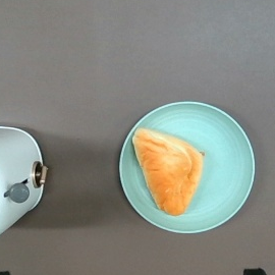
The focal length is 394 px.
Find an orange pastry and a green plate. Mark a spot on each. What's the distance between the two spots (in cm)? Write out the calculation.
Orange pastry: pixel (169, 169), depth ≈ 55.3 cm
Green plate: pixel (228, 193), depth ≈ 58.9 cm
Offset in the image plane ≈ 9.9 cm
Depth offset = 58.9 − 55.3 = 3.6 cm
Straight-line distance = √(offset in the image plane² + depth offset²) = √(9.9² + 3.6²) = 10.5 cm
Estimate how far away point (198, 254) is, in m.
0.613
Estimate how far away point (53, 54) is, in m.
0.587
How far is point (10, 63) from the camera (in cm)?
59.2
